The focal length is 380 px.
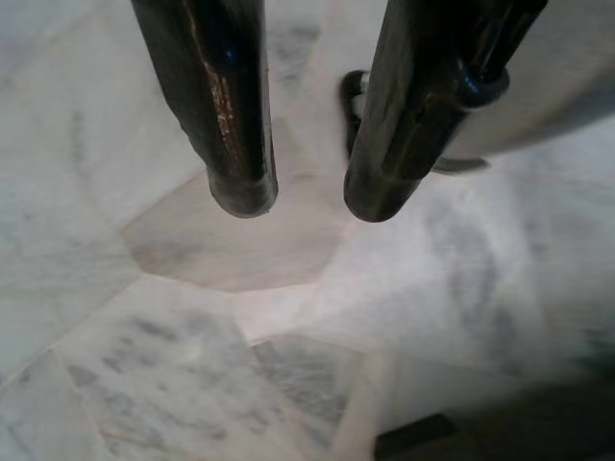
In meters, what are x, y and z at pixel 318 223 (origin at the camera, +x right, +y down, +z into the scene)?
(0.014, -0.010, 0.609)

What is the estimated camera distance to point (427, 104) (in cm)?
5.9

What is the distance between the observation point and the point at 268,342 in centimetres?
62.9

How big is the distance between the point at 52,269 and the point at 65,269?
0.024 m

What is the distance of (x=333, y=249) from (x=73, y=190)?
1.451ft

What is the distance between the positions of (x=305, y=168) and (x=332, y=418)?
1.369 ft

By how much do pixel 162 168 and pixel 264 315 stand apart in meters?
0.292

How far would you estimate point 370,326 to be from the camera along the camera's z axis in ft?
2.032

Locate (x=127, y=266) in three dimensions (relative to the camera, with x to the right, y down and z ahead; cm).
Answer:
(-30.5, 6.1, 63.0)

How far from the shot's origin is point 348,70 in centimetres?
58.2

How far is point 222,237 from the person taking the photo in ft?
2.026

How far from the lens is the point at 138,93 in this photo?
23.74 inches

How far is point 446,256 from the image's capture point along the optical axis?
0.608 m

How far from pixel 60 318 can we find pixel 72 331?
31mm

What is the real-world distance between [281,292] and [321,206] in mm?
156

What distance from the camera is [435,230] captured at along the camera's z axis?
605mm

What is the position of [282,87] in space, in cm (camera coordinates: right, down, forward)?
(-4.2, -22.1, 58.8)

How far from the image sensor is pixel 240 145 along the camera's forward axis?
6.5 centimetres
